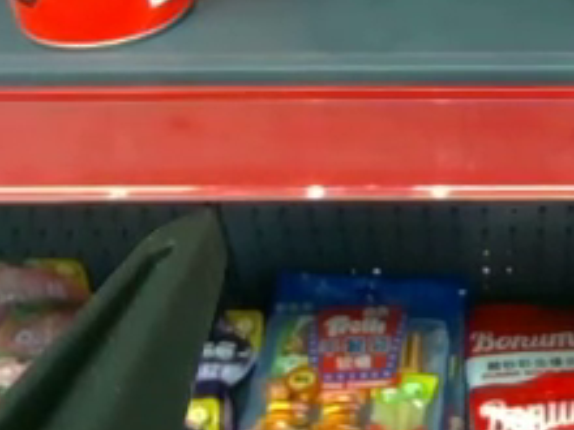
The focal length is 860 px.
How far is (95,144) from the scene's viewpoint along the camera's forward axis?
1.109ft

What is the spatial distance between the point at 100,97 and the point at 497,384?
43.0cm

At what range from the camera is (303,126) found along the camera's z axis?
316mm

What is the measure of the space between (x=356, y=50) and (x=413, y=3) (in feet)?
0.146

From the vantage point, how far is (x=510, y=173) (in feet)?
0.990

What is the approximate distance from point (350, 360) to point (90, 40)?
0.403m

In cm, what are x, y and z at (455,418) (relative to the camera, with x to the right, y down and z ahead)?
(13.1, 16.0, 65.2)

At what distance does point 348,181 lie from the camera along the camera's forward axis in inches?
12.49

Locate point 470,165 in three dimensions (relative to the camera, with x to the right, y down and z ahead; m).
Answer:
(0.066, -0.018, 0.305)

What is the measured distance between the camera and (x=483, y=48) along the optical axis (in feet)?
1.020

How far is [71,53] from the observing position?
0.352 m

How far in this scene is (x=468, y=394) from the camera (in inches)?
25.35

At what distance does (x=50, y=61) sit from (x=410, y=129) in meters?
0.135

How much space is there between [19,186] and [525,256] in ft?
1.610

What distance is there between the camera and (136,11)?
349 millimetres

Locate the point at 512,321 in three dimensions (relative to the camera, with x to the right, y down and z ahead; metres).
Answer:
(0.195, 0.092, 0.717)

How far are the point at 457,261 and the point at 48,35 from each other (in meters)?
0.468

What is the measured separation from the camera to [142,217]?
0.782 metres
